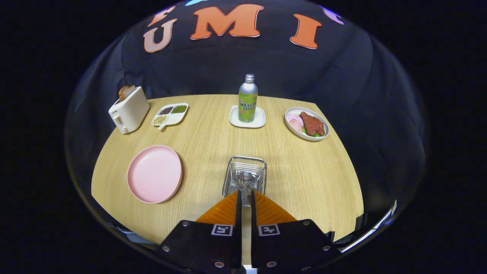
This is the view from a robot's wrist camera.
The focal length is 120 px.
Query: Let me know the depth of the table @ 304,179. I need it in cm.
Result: about 30.7 cm
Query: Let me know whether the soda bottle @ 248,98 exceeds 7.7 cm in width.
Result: no
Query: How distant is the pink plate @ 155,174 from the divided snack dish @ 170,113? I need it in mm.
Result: about 311 mm
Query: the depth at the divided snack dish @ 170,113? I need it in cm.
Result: about 45.5 cm
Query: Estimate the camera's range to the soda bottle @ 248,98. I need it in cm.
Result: about 35.5 cm
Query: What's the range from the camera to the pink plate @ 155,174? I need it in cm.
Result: about 27.7 cm
